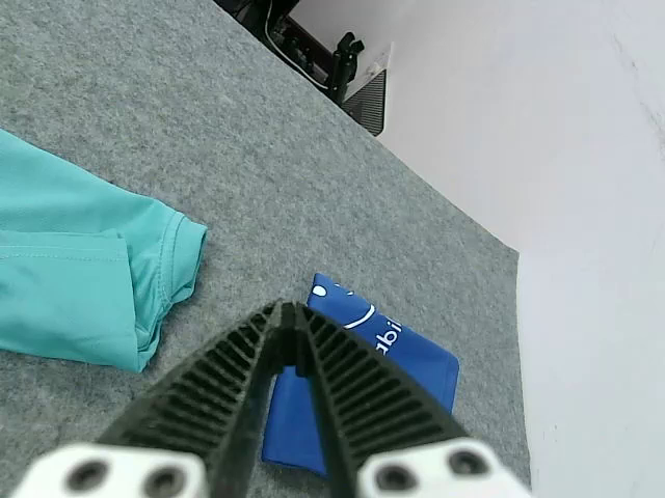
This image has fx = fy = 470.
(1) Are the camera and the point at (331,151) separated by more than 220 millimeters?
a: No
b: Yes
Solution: b
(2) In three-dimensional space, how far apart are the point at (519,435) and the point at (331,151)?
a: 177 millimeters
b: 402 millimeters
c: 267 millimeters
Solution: b
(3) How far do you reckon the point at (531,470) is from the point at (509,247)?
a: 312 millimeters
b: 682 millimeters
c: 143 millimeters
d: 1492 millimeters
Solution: a
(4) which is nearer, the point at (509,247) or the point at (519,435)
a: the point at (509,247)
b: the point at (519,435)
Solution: b
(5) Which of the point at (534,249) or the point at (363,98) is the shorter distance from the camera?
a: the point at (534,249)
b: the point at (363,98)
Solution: a
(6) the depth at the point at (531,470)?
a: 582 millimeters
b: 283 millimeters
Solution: a
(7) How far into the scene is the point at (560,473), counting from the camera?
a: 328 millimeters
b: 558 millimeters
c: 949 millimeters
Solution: b
